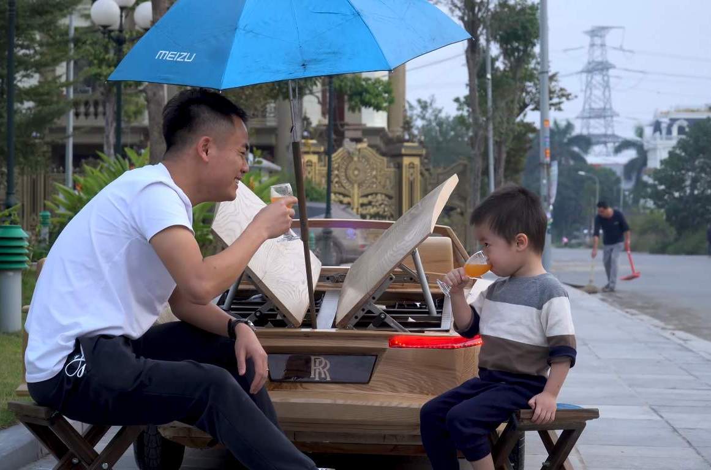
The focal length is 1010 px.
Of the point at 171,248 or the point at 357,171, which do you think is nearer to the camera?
the point at 171,248

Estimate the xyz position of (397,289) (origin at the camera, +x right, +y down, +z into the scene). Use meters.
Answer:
(0.24, 0.31, 5.82)

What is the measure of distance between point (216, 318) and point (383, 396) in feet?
3.07

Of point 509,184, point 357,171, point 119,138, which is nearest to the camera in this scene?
point 509,184

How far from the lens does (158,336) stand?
3773 millimetres

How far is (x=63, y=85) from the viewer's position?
24703mm

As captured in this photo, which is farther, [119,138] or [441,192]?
[119,138]

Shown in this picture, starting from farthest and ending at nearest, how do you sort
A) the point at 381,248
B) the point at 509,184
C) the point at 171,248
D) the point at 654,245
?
1. the point at 654,245
2. the point at 381,248
3. the point at 509,184
4. the point at 171,248

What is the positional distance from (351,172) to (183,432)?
27.2m

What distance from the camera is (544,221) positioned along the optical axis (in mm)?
3973

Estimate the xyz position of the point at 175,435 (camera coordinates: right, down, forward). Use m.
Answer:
(-0.80, 0.89, 4.47)

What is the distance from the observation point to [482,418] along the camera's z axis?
377 centimetres

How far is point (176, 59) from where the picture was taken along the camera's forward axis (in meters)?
4.15

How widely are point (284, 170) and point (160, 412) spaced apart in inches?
1042

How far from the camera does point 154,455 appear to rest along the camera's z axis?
4.88 meters

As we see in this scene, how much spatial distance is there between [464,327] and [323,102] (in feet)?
134

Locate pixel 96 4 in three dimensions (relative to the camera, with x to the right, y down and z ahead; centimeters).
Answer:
(-425, -378, 1656)

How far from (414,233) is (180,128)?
4.28ft

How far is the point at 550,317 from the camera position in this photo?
3.78 m

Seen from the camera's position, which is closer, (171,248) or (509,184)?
(171,248)

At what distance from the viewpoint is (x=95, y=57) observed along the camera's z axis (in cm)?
3284

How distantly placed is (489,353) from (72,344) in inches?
63.0

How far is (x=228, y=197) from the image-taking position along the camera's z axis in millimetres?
3602
